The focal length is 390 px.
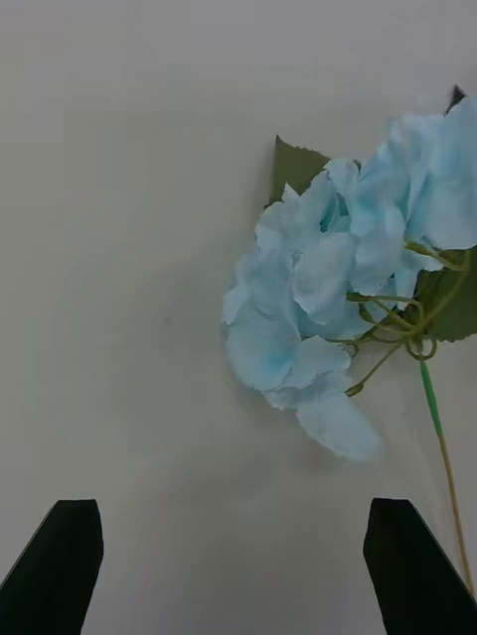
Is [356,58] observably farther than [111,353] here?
Yes

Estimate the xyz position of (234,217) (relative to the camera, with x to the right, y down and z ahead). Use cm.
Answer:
(-0.1, -5.3, 20.6)

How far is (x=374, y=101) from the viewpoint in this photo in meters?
0.228

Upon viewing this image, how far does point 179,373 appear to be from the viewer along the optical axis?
197 millimetres

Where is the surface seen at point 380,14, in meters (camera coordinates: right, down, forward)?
(0.086, -0.182, 0.230)

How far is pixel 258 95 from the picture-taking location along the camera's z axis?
0.210 metres

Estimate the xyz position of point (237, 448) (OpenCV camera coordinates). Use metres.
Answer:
(0.000, 0.069, 0.203)

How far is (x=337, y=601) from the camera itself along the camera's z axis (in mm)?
215

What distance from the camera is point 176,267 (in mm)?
198

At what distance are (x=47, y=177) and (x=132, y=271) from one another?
0.195 feet

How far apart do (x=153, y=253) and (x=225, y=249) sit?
37 millimetres

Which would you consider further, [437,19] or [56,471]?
[437,19]

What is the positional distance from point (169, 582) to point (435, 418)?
17.4 centimetres

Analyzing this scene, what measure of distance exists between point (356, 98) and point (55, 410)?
0.772 ft

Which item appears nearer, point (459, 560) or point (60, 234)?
point (60, 234)

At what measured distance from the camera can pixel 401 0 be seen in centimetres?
23.4

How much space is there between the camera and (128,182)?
0.193 meters

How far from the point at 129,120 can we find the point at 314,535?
0.240 metres

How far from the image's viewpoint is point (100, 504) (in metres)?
0.186

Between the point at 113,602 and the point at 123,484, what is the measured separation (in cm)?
5.7

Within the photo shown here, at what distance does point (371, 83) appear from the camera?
0.228m
